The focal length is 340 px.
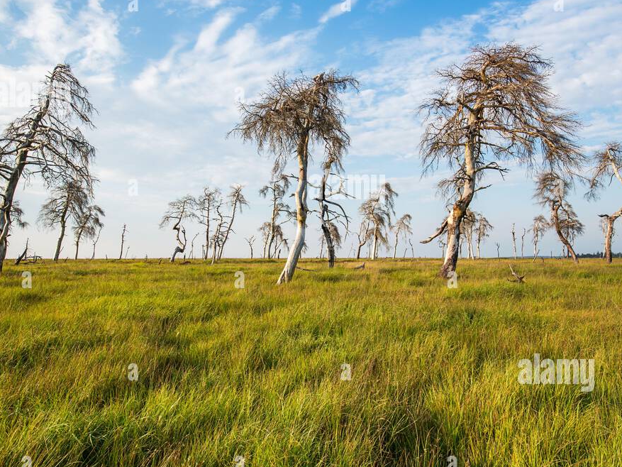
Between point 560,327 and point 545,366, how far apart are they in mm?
2125

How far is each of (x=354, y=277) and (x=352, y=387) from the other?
11357 mm

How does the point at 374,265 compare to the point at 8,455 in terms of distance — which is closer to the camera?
the point at 8,455

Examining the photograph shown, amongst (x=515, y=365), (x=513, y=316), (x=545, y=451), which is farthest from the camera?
(x=513, y=316)

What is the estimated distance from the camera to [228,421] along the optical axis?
2.86 meters

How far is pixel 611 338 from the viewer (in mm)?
4807

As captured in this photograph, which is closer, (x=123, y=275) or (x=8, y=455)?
(x=8, y=455)

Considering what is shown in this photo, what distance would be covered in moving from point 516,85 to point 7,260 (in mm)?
47980

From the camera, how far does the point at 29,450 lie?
2441mm

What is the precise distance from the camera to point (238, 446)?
244 centimetres

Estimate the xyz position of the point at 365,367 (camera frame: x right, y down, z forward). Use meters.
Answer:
(0.68, 1.56, 3.93)

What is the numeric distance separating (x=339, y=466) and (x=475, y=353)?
3021 millimetres

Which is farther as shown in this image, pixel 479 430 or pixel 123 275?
pixel 123 275

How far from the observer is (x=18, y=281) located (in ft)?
42.6

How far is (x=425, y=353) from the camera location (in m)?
4.29

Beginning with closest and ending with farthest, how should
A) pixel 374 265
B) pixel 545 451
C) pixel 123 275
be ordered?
pixel 545 451
pixel 123 275
pixel 374 265

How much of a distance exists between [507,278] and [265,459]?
13827 mm

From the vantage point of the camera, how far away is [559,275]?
1462 cm

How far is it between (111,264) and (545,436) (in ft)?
111

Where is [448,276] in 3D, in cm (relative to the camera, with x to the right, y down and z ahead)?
(582, 178, 1343)

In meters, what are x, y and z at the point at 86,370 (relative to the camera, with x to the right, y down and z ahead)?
(-2.41, 1.50, 4.07)

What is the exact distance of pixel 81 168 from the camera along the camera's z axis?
1713 cm

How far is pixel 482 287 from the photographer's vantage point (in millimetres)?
9788
